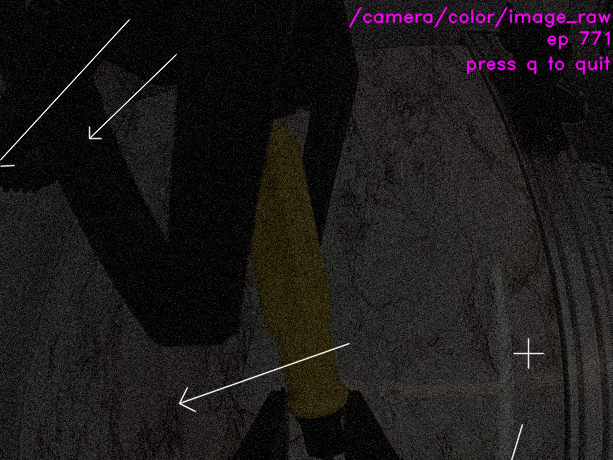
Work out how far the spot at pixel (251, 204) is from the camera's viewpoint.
4.0 cm
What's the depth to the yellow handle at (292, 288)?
7.7 cm
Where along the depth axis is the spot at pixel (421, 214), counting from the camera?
32.8 cm
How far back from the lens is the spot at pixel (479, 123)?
36.9 cm
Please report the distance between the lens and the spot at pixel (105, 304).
37.3 cm
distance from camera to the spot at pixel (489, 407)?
22.3 cm
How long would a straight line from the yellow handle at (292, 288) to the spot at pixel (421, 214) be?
28.1 cm
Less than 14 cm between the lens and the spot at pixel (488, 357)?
No
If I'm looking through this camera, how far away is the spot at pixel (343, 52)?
9.7 cm
